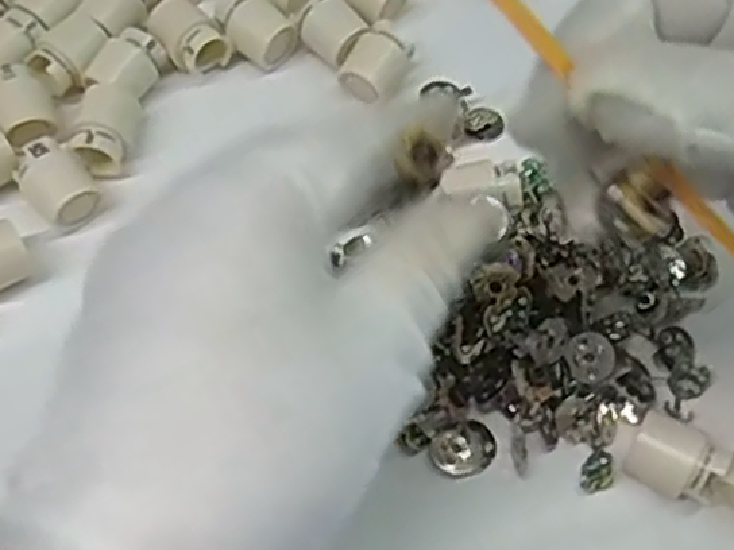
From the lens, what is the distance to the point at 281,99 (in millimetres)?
338

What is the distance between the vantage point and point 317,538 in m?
0.16

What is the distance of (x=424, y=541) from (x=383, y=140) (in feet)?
0.42

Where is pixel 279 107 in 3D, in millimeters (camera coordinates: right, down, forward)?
(-32, -63, 337)

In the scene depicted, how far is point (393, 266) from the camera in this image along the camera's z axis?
189 mm

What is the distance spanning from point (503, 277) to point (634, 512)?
80 mm

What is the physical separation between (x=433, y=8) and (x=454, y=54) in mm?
22

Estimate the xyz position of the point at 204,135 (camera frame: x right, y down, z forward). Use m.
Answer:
(-0.060, -0.051, 0.332)

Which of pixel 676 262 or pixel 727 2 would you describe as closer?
pixel 727 2

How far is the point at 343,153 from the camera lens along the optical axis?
0.629ft

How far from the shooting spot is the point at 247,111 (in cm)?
33.7

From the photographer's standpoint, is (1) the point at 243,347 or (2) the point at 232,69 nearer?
(1) the point at 243,347

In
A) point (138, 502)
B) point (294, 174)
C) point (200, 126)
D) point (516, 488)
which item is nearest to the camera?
point (138, 502)

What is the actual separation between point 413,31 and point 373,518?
0.19 m

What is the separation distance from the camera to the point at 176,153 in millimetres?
328

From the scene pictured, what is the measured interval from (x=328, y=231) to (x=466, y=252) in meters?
0.04

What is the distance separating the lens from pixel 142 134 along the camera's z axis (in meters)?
0.32

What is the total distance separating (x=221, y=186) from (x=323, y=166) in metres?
0.02

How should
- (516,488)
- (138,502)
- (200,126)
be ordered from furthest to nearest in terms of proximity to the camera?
(200,126) > (516,488) > (138,502)

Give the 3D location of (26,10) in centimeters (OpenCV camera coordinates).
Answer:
(-12.4, -9.6, 33.2)

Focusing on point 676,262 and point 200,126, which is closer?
point 676,262

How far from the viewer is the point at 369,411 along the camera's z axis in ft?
0.55

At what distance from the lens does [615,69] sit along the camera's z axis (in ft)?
0.57
